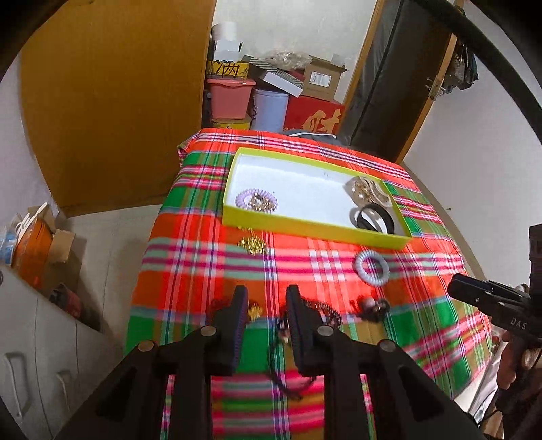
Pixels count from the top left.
[request] The point at (302, 348) — depth?
[reply] 0.073 m
[request] The point at (367, 126) — depth?
[reply] 1.657 m
[request] The point at (369, 81) — depth?
[reply] 1.268 m
[request] The point at (224, 327) — depth?
[reply] 0.084 m
[request] The point at (285, 224) — depth?
[reply] 0.245 m
